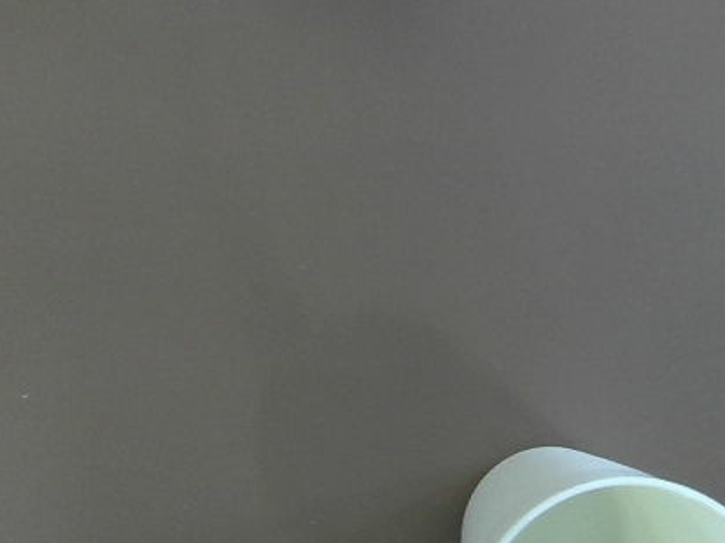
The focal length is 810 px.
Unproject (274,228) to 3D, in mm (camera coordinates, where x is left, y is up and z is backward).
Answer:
(28, 14, -260)

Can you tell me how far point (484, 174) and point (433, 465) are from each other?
9.4 centimetres

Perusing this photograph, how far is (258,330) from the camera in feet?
0.853

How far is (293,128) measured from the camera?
0.852 ft

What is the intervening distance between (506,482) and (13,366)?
0.505 ft

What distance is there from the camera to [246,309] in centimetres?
26.0

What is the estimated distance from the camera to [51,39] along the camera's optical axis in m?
0.260

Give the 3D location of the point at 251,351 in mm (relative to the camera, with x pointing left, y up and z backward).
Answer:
(35, -25, -260)

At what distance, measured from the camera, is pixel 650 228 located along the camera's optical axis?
260mm

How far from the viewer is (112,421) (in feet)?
0.852

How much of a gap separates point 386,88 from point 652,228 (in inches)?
3.85

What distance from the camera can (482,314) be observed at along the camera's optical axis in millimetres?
260

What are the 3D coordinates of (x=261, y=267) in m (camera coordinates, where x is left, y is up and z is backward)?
(0.032, 0.002, -0.260)

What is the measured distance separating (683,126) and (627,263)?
49mm

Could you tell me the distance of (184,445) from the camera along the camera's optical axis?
260 mm

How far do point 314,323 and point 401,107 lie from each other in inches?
2.93

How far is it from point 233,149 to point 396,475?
4.52 inches

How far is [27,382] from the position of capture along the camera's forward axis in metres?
0.260
